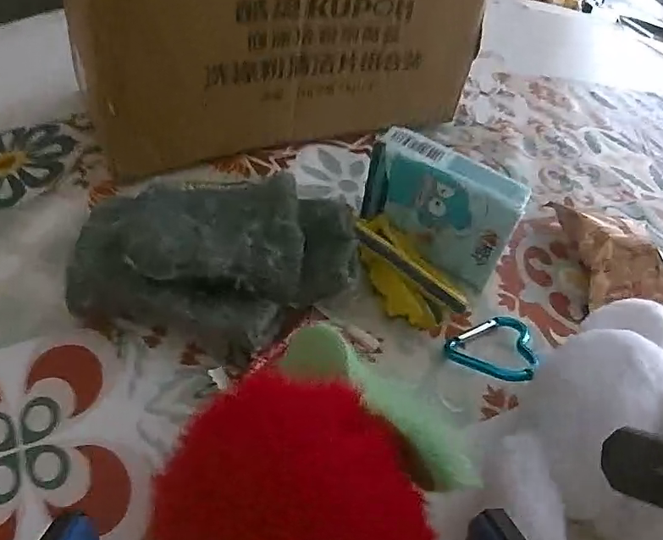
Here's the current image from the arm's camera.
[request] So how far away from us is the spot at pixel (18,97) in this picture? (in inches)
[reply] approx. 13.4 in
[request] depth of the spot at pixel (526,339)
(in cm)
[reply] approx. 22.6 cm
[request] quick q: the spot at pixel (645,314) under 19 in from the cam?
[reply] yep
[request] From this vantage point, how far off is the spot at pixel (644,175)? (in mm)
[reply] approx. 388 mm
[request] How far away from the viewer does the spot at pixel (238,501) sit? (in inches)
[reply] approx. 4.3 in
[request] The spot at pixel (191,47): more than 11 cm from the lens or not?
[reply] yep
